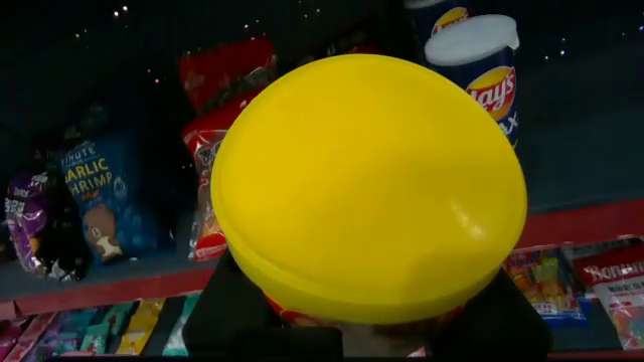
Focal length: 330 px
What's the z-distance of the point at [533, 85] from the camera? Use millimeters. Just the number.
491
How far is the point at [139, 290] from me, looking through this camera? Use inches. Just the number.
21.8
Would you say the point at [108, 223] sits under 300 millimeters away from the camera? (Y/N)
N
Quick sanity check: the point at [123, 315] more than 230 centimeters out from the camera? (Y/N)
N
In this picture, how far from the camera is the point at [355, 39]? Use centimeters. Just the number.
50.4
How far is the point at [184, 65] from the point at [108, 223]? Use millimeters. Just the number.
311
